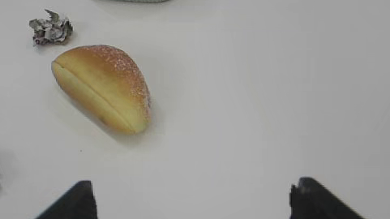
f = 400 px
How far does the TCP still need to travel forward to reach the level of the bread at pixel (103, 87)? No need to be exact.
9 in
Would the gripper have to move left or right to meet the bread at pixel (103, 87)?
left
